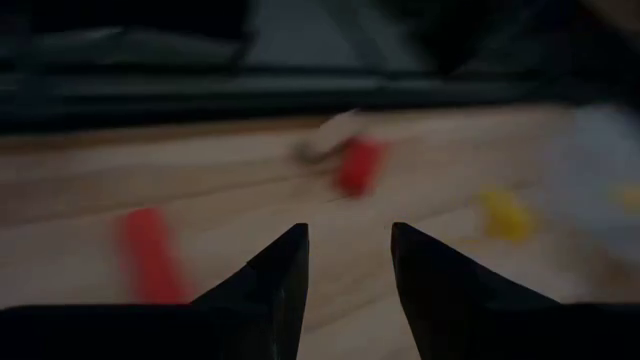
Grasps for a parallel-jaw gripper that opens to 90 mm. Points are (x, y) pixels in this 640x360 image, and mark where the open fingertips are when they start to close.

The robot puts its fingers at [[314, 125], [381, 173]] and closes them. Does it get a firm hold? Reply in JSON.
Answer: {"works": true}

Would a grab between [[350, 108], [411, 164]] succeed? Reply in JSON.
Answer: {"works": false, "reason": "misses"}

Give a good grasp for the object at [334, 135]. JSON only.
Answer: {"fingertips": [[304, 127], [381, 180]]}

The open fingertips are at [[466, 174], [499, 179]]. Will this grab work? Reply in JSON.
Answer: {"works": false, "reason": "misses"}

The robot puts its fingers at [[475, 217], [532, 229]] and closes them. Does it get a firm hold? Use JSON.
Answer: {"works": true}

